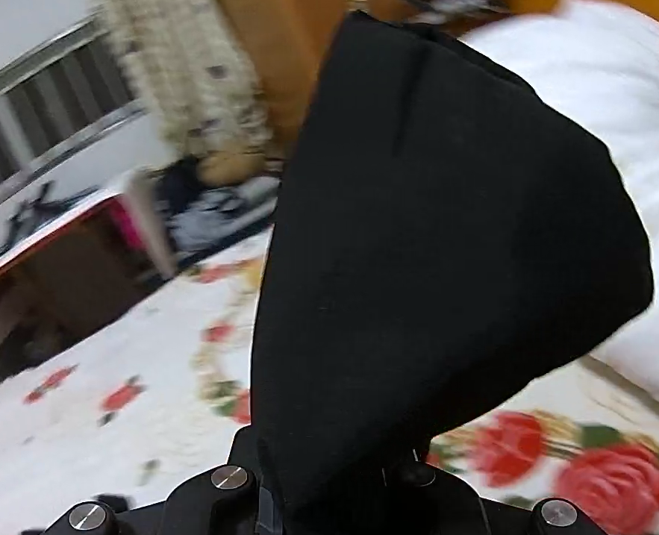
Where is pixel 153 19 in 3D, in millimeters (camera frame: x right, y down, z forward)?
(-712, -1019, 1581)

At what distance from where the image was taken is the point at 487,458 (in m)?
0.43

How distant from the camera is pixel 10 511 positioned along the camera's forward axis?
57.9 cm

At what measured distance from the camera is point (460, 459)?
442 mm

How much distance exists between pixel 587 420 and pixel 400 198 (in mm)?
465

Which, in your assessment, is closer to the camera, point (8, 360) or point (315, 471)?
point (315, 471)

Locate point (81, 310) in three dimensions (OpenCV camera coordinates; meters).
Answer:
(-1.022, 0.175, 1.697)

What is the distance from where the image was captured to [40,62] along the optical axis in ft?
5.19

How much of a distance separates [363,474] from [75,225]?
4.386ft

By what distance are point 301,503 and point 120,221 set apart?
1.29 m

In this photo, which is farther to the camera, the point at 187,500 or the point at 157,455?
the point at 157,455

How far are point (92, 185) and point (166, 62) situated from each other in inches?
24.18

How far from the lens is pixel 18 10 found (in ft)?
4.68

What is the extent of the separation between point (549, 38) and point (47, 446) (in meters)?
1.19

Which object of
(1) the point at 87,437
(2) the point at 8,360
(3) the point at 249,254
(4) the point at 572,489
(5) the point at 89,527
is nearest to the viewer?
(5) the point at 89,527

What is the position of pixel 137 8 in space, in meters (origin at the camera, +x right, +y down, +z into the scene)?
(-0.775, -1.063, 1.544)

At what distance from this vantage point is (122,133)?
1.77 meters

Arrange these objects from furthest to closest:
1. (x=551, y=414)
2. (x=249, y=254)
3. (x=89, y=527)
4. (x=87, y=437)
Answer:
(x=249, y=254) → (x=87, y=437) → (x=551, y=414) → (x=89, y=527)

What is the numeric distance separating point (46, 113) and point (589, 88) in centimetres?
203.7

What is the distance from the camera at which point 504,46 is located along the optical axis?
0.69m

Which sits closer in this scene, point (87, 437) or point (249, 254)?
point (87, 437)

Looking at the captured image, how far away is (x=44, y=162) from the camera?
173.2cm

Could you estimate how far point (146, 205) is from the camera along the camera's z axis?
1.39 m
